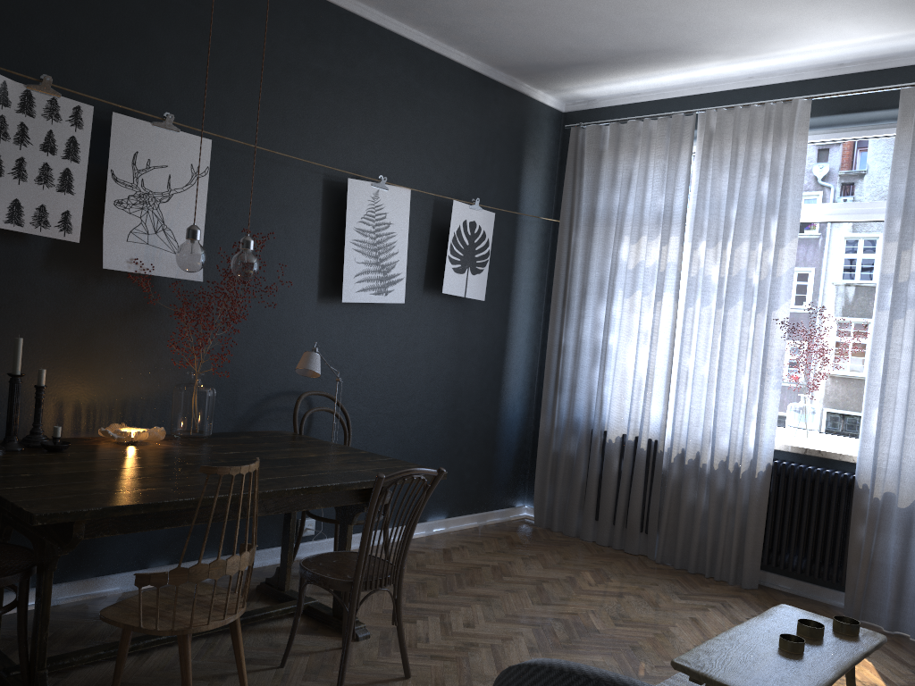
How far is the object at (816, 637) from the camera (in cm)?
221.6
